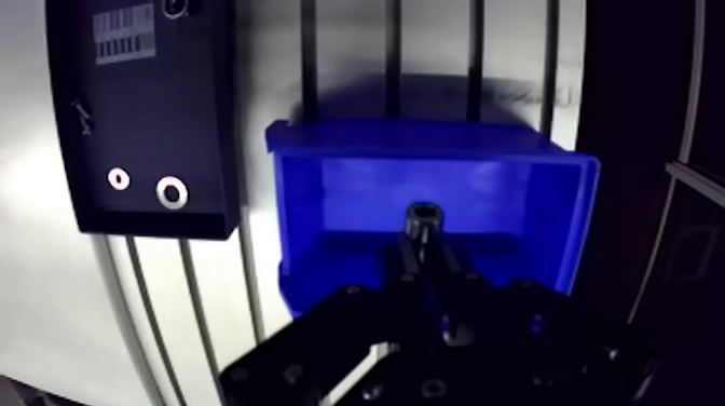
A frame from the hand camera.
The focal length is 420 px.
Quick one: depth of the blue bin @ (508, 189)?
26 centimetres.

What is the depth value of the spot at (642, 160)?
116 centimetres.

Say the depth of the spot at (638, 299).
139 centimetres.

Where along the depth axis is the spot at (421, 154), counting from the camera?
18 centimetres.

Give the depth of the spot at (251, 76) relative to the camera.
24 centimetres.

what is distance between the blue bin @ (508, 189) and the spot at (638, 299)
164 centimetres.

